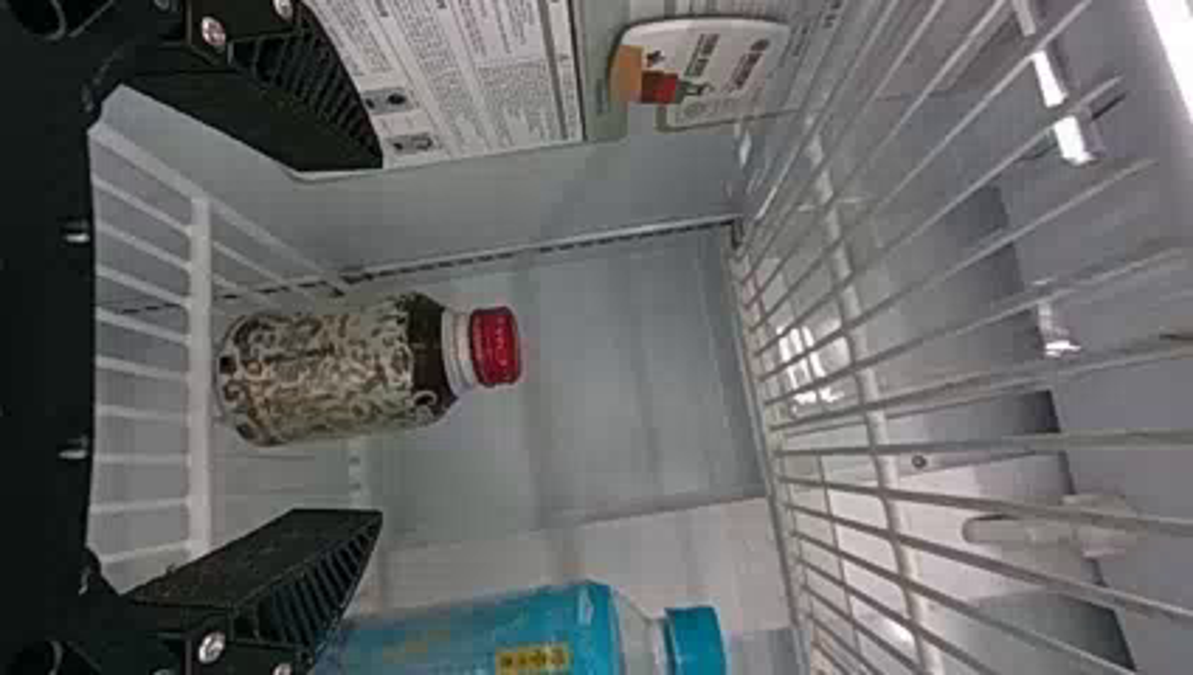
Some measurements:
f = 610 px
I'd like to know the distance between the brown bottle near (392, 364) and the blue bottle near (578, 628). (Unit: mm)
133

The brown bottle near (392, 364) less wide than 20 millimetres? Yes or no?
no

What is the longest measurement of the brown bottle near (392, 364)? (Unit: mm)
131

